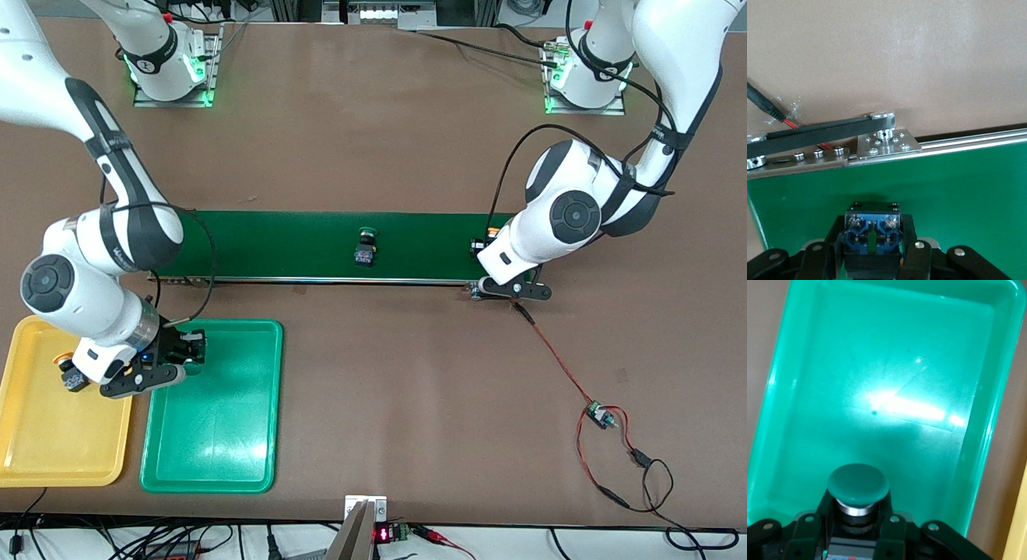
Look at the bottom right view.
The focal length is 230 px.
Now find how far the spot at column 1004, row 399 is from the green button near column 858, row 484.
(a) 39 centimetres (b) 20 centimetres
(b) 20 centimetres
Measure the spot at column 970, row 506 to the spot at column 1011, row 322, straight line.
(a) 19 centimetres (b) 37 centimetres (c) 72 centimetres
(a) 19 centimetres
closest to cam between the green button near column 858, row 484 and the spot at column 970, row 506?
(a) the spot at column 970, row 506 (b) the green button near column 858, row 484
(b) the green button near column 858, row 484
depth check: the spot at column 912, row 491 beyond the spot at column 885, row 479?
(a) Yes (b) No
(a) Yes
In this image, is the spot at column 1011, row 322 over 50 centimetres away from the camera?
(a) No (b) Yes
(a) No
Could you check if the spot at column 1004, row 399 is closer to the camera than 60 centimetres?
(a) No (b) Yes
(b) Yes
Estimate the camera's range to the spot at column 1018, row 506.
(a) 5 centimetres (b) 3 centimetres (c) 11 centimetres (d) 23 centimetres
(d) 23 centimetres
